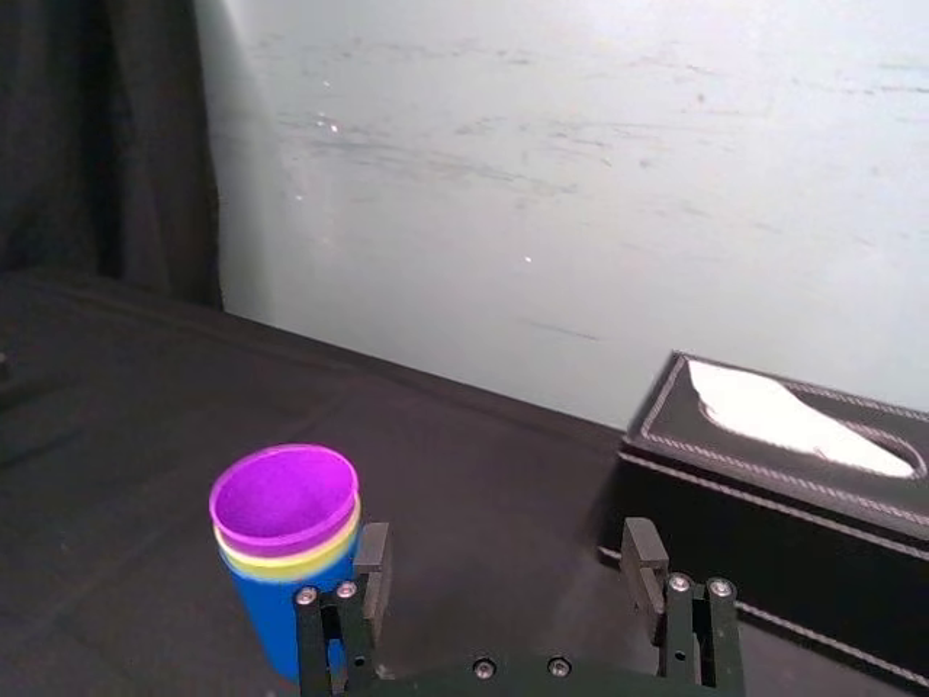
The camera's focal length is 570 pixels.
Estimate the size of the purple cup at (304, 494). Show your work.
Physical size ≈ 6.3 cm
Endpoints: (213, 518), (358, 481)
Size in pixels = √((358 − 213)² + (518 − 481)²) = 150 px
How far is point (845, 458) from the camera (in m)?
0.30
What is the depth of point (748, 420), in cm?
32.3
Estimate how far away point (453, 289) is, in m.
0.83
